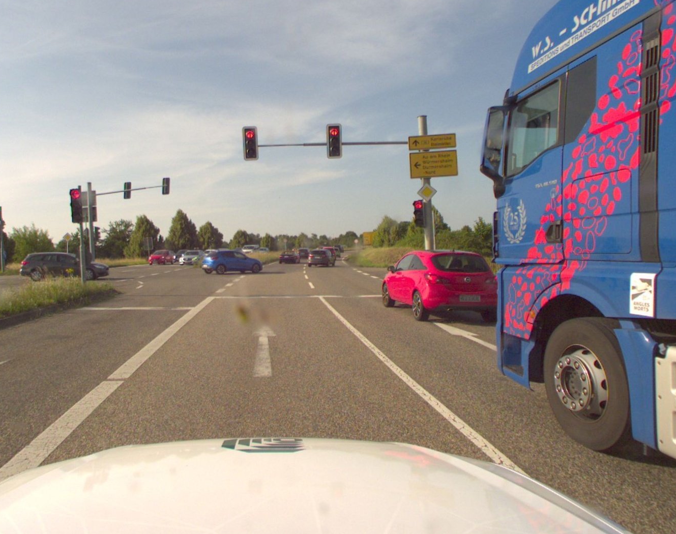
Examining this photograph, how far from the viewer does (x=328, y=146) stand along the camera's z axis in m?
21.6

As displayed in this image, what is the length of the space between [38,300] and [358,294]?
978 centimetres

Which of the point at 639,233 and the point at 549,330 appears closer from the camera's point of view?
the point at 639,233

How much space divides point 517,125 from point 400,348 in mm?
3750

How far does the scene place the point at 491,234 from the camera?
5558mm

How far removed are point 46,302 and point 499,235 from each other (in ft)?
36.7

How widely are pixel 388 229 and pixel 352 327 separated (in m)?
65.7

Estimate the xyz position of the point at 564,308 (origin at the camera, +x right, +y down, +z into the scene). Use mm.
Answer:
(1972, 364, 4883)

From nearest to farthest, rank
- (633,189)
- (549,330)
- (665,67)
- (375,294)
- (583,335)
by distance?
(665,67), (633,189), (583,335), (549,330), (375,294)

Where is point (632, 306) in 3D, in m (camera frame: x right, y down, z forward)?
(1.87, 0.25, 3.62)

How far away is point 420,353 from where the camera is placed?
7.52 m

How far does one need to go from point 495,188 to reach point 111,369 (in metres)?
4.98

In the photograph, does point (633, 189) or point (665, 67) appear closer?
point (665, 67)

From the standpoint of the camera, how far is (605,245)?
387cm

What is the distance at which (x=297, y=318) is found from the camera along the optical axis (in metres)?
10.8

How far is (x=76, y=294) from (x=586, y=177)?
1334cm

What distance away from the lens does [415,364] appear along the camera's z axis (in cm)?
672

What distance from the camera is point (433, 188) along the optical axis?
72.4 feet

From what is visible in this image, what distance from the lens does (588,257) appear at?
4.03m

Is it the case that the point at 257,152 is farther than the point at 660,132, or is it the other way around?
the point at 257,152

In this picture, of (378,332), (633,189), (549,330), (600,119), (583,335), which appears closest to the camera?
(633,189)

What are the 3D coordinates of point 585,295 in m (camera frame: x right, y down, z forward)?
(1.78, 0.21, 4.05)

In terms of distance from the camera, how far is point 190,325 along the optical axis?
9.73 m
